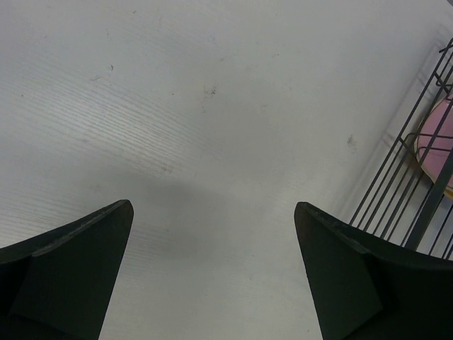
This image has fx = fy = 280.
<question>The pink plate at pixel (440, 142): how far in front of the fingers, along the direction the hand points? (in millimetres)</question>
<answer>188 mm.</answer>
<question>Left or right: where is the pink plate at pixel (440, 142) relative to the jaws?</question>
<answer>Right.</answer>
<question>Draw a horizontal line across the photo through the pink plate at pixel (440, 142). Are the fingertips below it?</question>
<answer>Yes.</answer>
